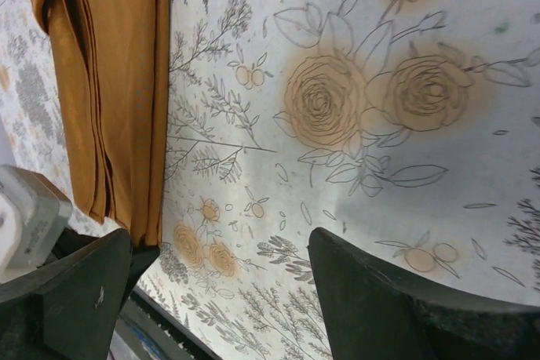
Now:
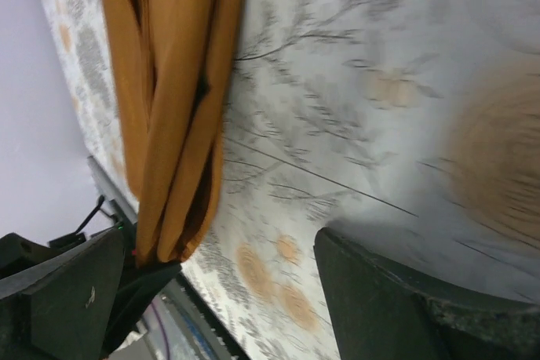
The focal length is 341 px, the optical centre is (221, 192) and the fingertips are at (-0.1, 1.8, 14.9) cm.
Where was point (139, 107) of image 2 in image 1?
[87, 131]
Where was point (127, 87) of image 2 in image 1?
[74, 115]
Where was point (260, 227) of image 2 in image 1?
[189, 200]
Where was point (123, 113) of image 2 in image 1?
[70, 140]
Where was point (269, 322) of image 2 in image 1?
[204, 286]
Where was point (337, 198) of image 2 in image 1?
[235, 156]
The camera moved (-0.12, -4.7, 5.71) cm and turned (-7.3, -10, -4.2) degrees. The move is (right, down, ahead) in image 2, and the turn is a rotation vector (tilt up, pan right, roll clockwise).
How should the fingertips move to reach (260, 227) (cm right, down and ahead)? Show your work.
Same point in image 1: (189, 200)
Lens distortion: small
Without the rotation = (189, 200) rotated by (7.3, 10, 4.2) degrees = (250, 156)
Parallax in y = 156 - 227 = -71 px
Pixels from centre = 156 - 192 = -36 px
Depth = (focal length * move down - pixels from centre * move ahead) / parallax = (341 * (-4.7) - (-36) * 5.71) / (-71) = (-1602.7 - (-205.56)) / (-71) = -1397.14 / (-71) = 19.7 cm
Right of the camera = (x - centre x) * depth / focal length = (260 - 221) * 19.7 / 341 = 2.3 cm
Down from the camera = (y - centre y) * depth / focal length = (227 - 192) * 19.7 / 341 = 2.0 cm
From the fingertips = (right, down, depth) - fingertips = (2.3, 2.0, 19.7) - (-0.1, 1.8, 14.9) = (2.4, 0.2, 4.8) cm
Would the fingertips close on that exact spot? no
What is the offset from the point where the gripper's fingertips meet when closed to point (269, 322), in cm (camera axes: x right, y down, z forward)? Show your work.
Same point in image 1: (204, 286)
Lens distortion: small
Without the rotation = (204, 286) rotated by (7.3, 10, 4.2) degrees = (258, 242)
Parallax in y = 242 - 322 = -80 px
Pixels from centre = 242 - 192 = 50 px
Depth = (focal length * move down - pixels from centre * move ahead) / parallax = (341 * (-4.7) - 50 * 5.71) / (-80) = (-1602.7 - 285.5) / (-80) = -1888.2 / (-80) = 23.6 cm
Right of the camera = (x - centre x) * depth / focal length = (269 - 221) * 23.6 / 341 = 3.3 cm
Down from the camera = (y - centre y) * depth / focal length = (322 - 192) * 23.6 / 341 = 9.0 cm
From the fingertips = (right, down, depth) - fingertips = (3.3, 9.0, 23.6) - (-0.1, 1.8, 14.9) = (3.4, 7.2, 8.7) cm
Would the fingertips close on that exact spot? no
